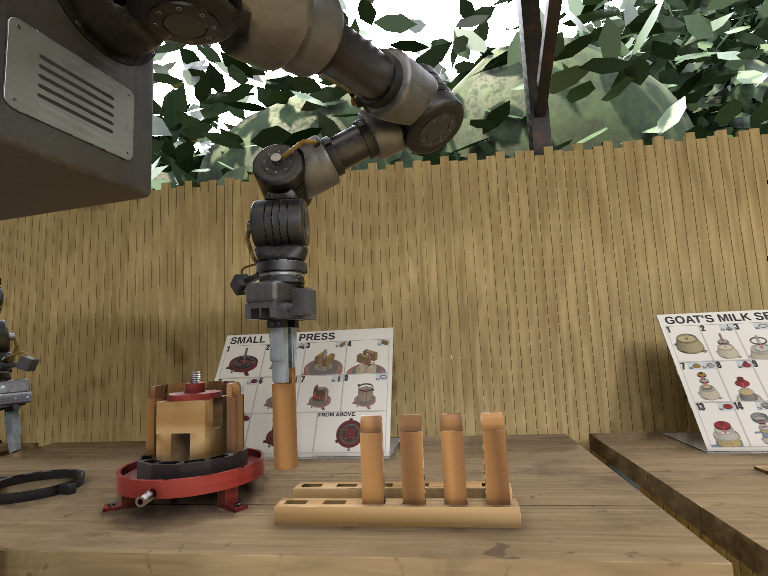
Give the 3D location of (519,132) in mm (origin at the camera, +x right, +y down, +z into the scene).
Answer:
(622, -714, 2147)

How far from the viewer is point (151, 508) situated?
68.9cm

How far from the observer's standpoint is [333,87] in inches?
91.13

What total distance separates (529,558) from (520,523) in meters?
0.080

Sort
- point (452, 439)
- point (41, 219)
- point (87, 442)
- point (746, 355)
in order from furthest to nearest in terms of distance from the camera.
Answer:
1. point (41, 219)
2. point (87, 442)
3. point (746, 355)
4. point (452, 439)

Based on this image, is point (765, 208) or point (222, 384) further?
point (765, 208)

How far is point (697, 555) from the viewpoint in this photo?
471 mm

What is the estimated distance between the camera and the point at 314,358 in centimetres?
109.2

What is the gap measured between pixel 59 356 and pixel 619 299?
156.6 cm

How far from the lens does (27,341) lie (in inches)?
54.85

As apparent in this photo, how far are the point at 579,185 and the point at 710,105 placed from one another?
2.162m

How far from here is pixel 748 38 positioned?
7.866 feet

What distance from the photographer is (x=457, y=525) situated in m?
0.569

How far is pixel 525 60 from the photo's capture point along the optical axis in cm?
131.9

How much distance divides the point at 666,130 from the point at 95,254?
2.415 m

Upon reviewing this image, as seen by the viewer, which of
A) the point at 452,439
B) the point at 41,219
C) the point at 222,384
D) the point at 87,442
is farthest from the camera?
the point at 41,219

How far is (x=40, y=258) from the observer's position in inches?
55.90

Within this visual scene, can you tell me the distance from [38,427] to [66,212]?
63.9cm

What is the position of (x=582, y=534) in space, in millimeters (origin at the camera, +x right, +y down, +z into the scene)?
(226, 281, 533)

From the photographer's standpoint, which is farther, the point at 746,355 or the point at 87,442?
the point at 87,442

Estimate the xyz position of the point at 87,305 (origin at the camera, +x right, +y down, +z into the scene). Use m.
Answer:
(-0.874, 0.052, 1.379)

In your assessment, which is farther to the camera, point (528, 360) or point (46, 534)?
point (528, 360)

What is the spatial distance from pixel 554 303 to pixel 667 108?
1.650m
